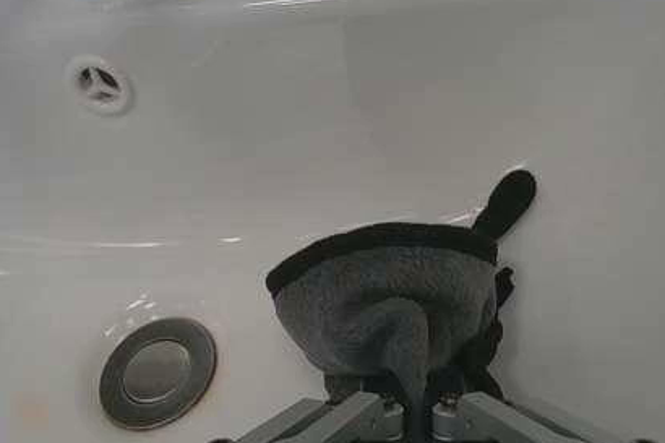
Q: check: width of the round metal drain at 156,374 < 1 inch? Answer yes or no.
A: no
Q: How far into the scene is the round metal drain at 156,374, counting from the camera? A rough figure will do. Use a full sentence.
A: Relative to the camera, the round metal drain at 156,374 sits at a depth of 12 inches.
